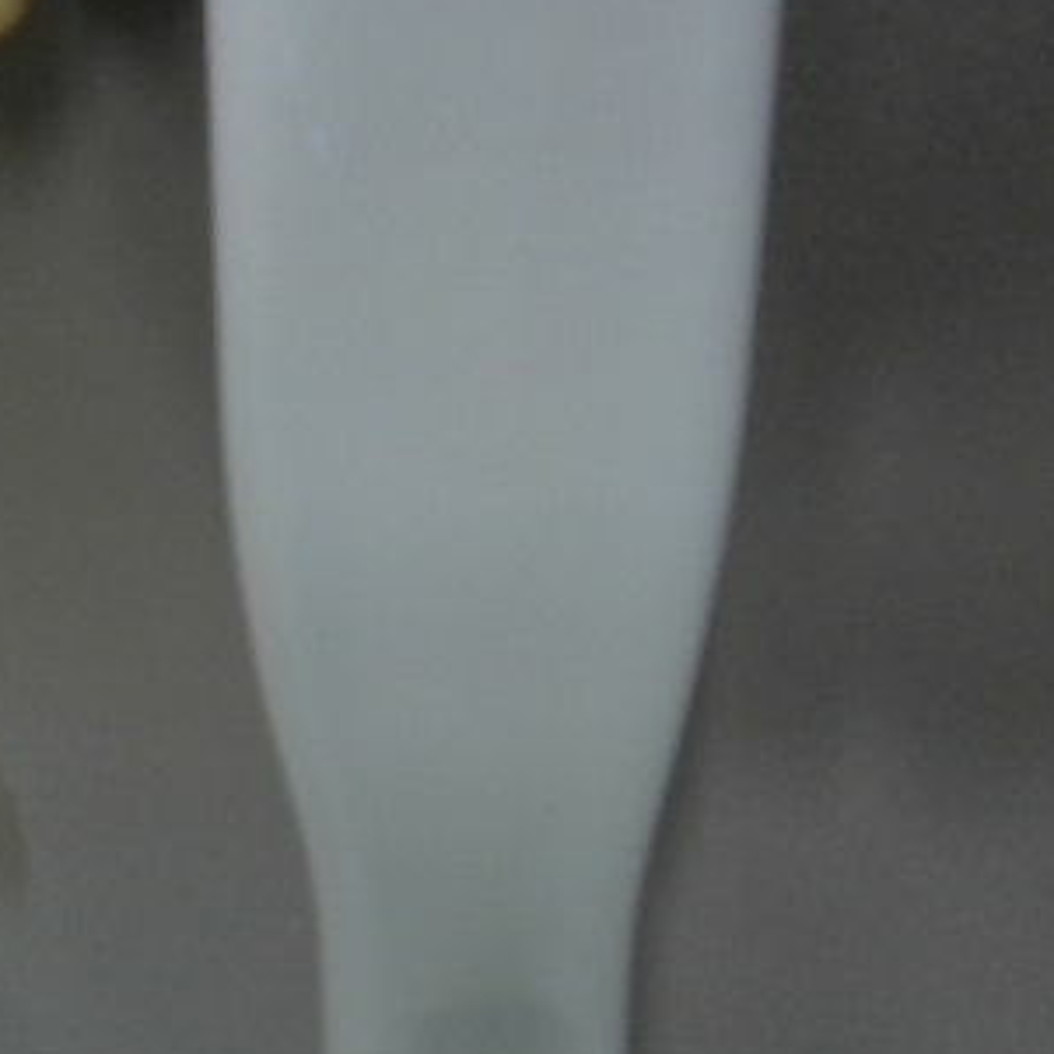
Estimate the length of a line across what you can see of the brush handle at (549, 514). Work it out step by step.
Physical size ≈ 3.1 cm
Edges: (236, 514), (723, 514)
Apparent size = 723 − 236 = 487 px
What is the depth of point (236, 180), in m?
0.098
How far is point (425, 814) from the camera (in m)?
0.107
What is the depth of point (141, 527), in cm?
22.7
